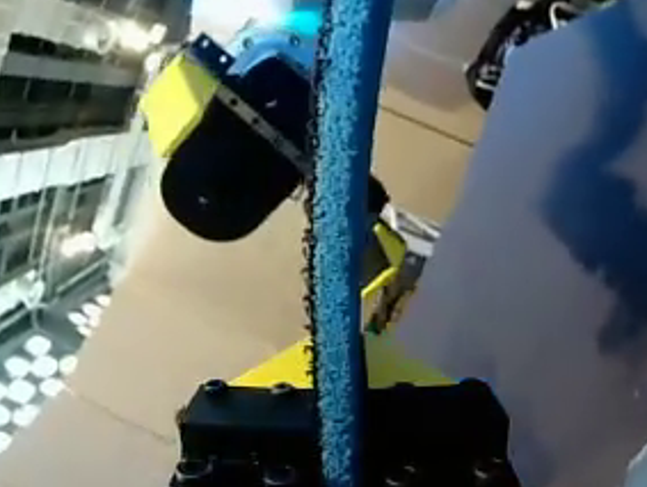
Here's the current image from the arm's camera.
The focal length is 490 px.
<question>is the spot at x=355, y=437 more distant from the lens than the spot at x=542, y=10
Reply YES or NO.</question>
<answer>NO</answer>
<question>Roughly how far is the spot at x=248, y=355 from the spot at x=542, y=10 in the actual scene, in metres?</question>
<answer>2.28</answer>
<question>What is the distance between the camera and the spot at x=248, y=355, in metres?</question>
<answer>2.72</answer>
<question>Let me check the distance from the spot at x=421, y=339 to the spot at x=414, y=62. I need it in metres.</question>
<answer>1.59</answer>
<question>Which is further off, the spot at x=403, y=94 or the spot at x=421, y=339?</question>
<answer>spot at x=403, y=94</answer>
